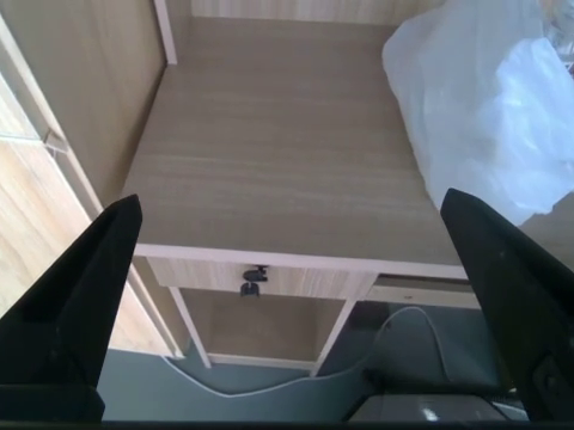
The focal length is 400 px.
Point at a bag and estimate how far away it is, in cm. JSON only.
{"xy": [510, 142], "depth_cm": 34.4}
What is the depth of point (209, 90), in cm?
58.8
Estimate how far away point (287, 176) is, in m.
0.495
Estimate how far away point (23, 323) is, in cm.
8.0
